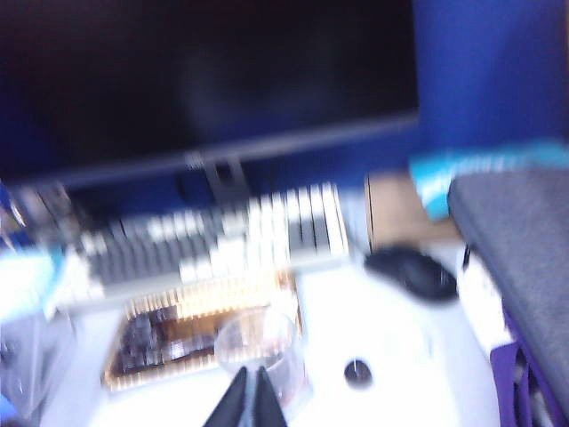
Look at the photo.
**Let's figure out how wide the cherry located at [358, 372] is.
a. 13 millimetres b. 29 millimetres c. 61 millimetres**
b.

**Length of the straight line joining the cherry located at [358, 372] and the mouse located at [413, 271]?
a. 140 millimetres b. 292 millimetres**
a.

**Which lies at the greater depth: the mouse located at [413, 271] or the cherry located at [358, 372]?
a. the cherry b. the mouse**
b.

